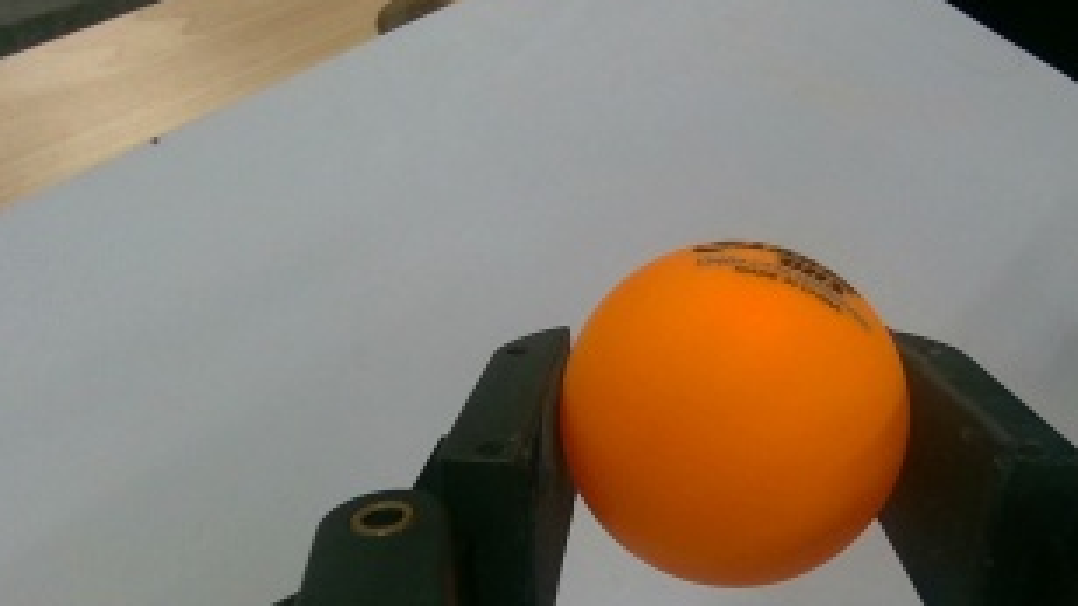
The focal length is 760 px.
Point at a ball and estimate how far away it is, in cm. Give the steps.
Pixel: (733, 418)
Endpoints: (561, 415), (908, 415)
Apparent size = 908 - 561 = 347 px
Physical size: about 4.0 cm
Depth = focal length * physical size / apparent size = 760 * 4.0 / 347 = 8.8 cm
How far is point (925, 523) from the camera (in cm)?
8.7
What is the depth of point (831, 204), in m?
0.35
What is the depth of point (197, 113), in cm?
33.9
